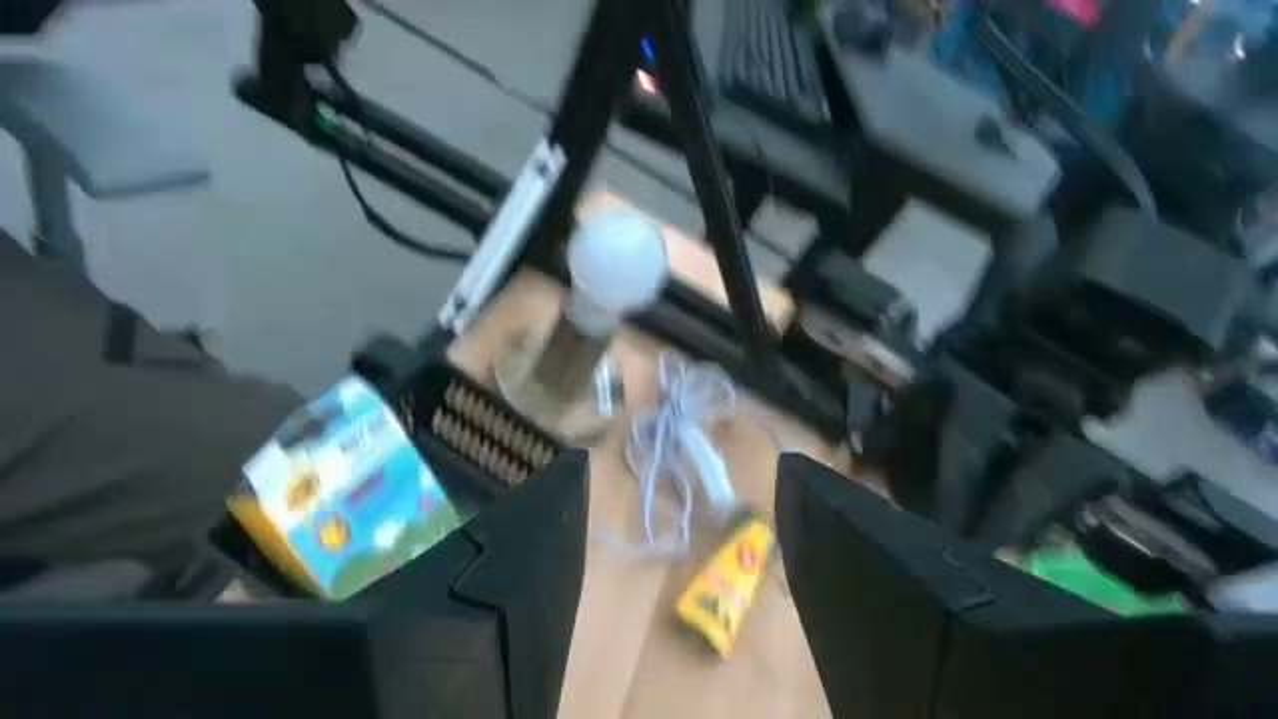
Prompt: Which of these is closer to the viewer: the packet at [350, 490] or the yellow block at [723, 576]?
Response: the packet

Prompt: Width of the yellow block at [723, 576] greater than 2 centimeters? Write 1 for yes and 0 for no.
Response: 1

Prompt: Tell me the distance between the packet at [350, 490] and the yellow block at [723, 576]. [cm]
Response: 22.3 centimeters

